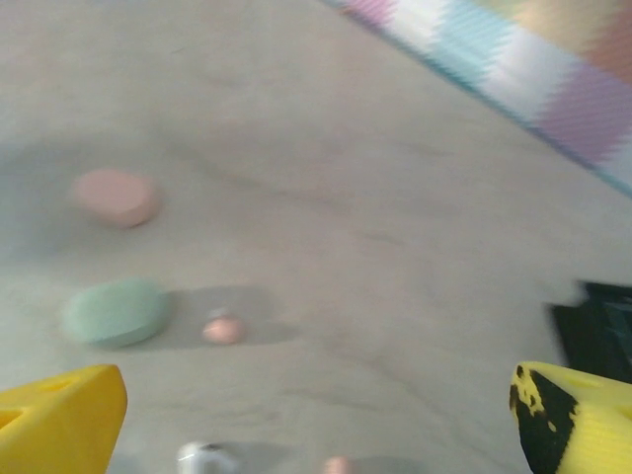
Operator: If a tool sits on the left side of the white earbud at <202, 458> in the camera's view and pushes it sideways, will the white earbud at <202, 458> move away from the gripper?
A) no B) yes
Robot: A)
Operator: Camera's-eye view: which sideways move, left or right, would risk hitting the pink earbud at <223, 329>?
A) right B) left
Robot: B)
